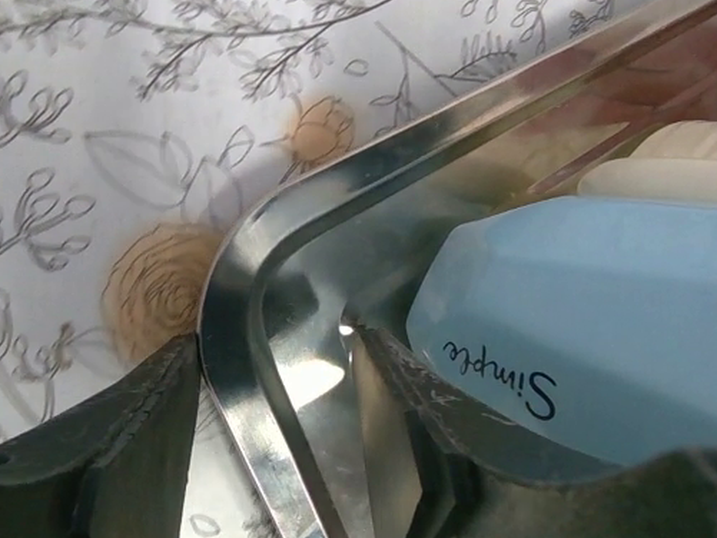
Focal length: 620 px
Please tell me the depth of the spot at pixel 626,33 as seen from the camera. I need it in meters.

That's 0.211 meters.

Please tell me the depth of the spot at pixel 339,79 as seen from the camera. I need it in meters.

That's 0.161 meters.

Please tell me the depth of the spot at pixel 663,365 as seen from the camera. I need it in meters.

That's 0.123 meters.

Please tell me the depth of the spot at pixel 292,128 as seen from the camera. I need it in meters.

That's 0.155 meters.

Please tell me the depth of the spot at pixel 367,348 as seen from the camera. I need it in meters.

That's 0.129 meters.

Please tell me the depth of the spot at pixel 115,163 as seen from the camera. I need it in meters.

That's 0.131 meters.

